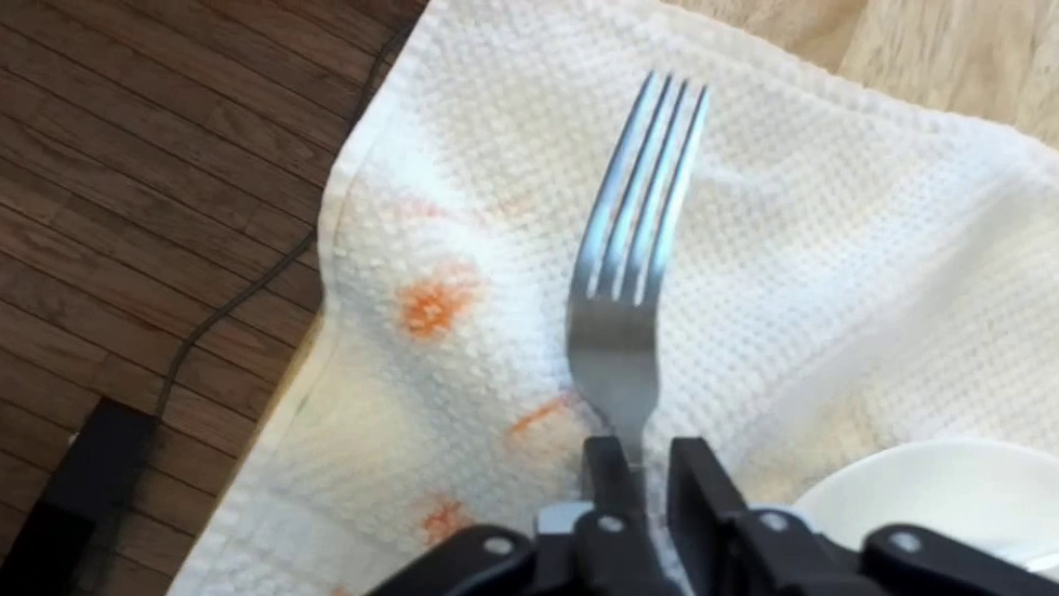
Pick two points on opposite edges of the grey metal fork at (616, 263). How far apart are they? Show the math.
True span ≈ 2.3 cm
Endpoints: (577, 257), (664, 272)
Span in pixels = √((664 - 577)² + (272 - 257)²) = 88 px
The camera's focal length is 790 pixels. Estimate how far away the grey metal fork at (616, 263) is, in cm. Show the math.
Depth = focal length · true span / span in pixels = 790 · 2.3 / 88 = 20.6 cm
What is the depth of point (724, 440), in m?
0.222
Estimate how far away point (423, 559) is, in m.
0.117
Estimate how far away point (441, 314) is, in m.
0.218
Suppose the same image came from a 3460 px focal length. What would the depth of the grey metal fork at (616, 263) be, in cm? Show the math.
Depth = focal length · true span / span in pixels = 3460 · 2.3 / 88 = 90.4 cm
